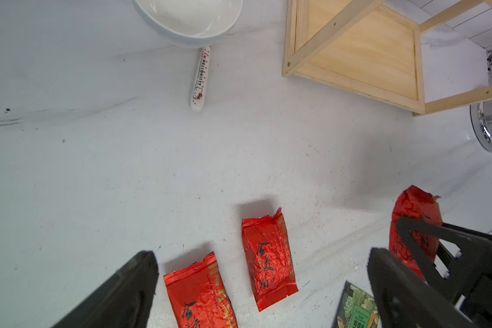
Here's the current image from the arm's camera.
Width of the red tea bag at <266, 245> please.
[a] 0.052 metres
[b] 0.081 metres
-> [a] 0.052 metres
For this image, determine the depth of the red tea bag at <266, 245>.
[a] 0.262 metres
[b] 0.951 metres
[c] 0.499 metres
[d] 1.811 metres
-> [a] 0.262 metres
